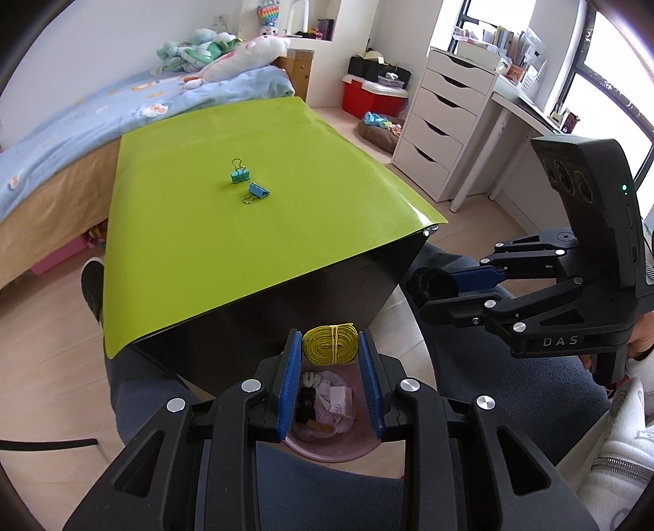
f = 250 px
In this image, which is closer: the spot at (x=413, y=238) or the spot at (x=220, y=274)?

the spot at (x=220, y=274)

Ranking the glossy green counter at (x=229, y=228) and the spot at (x=488, y=205) by distance from the camera, which comes out farther?

the spot at (x=488, y=205)

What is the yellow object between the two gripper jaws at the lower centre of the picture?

It is a coiled bundle of yellow cord.

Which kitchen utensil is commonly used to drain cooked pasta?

A colander

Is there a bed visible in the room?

Yes, there is.

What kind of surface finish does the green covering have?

Smooth and slightly glossy

